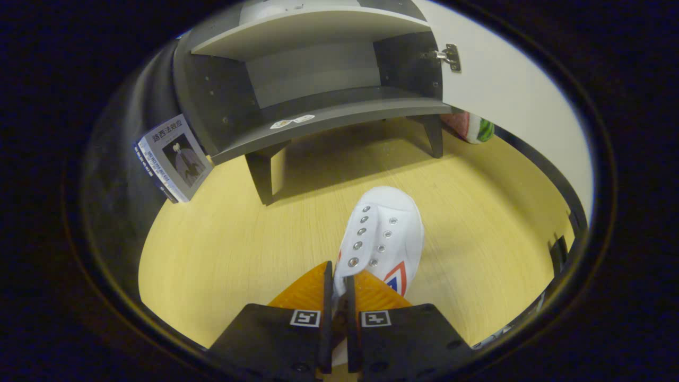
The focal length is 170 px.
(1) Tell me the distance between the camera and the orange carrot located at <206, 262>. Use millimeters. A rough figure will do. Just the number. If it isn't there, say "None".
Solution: None
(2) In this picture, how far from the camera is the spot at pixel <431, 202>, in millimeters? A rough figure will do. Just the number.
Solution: 227
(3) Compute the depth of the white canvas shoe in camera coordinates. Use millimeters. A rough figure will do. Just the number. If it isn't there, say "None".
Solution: 147
